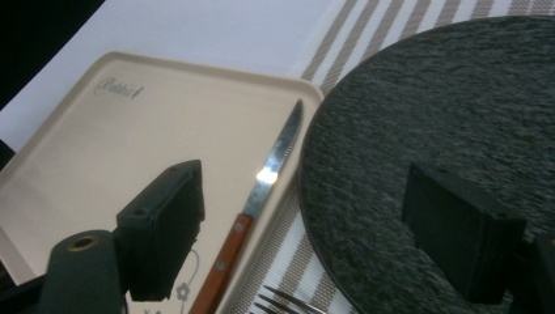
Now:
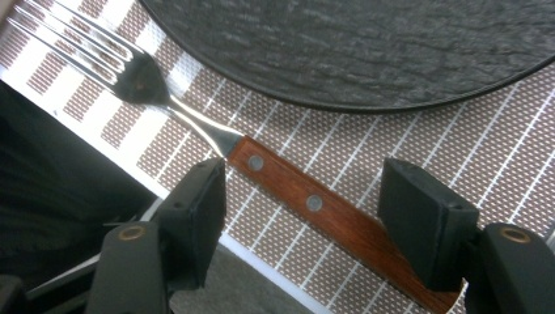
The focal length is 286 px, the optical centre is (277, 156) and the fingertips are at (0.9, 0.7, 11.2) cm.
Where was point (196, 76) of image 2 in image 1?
out of view
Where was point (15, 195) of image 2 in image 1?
out of view
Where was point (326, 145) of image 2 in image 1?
out of view
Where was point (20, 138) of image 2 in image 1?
out of view
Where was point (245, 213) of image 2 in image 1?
out of view
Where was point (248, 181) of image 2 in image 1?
out of view
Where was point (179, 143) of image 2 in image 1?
out of view
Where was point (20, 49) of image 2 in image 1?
out of view
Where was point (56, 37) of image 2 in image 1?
[264, 311]
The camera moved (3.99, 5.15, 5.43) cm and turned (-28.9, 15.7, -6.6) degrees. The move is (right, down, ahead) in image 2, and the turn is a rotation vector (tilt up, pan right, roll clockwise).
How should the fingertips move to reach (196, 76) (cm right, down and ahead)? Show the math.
Same point in image 1: out of view, so can't triangulate
Depth by eye ≈ 12.8 cm
Right of the camera = (x - centre x) × depth / focal length = (196 - 277) × 12.8 / 286 = -3.6 cm
Down from the camera = (y - centre y) × depth / focal length = (76 - 156) × 12.8 / 286 = -3.6 cm
From the fingertips = (right, down, depth) - fingertips = (-3.6, -3.6, 12.8) - (0.9, 0.7, 11.2) = (-4.5, -4.3, 1.6) cm
Between the fingers? no
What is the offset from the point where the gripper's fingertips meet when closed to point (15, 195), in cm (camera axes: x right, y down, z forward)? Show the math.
Same point in image 1: out of view, so can't triangulate
Depth by eye ≈ 20.3 cm
Right of the camera ≈ -18.8 cm
Down from the camera ≈ 2.8 cm
From the fingertips = (right, down, depth) - fingertips = (-18.8, 2.8, 20.3) - (0.9, 0.7, 11.2) = (-19.7, 2.1, 9.1) cm
Between the fingers? no
